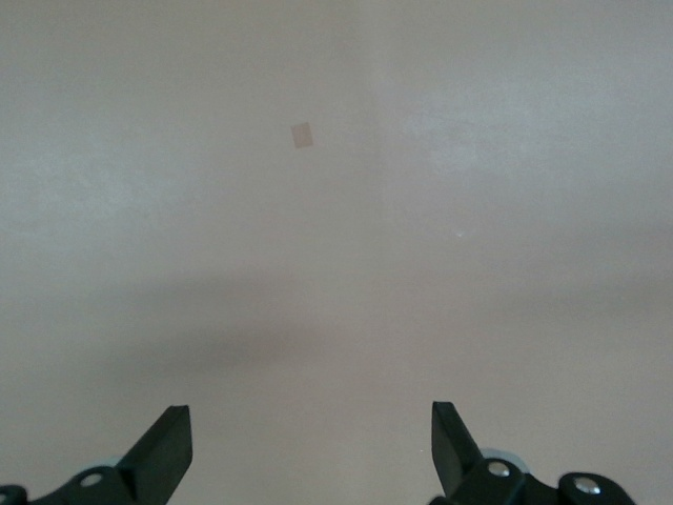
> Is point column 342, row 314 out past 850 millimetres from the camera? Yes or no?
no
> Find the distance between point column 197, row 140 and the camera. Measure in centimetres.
Roughly 52.8 centimetres.
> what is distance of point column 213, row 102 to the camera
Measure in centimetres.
I'd say 52.1 centimetres.
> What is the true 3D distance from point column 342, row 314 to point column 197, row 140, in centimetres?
~29.9 centimetres
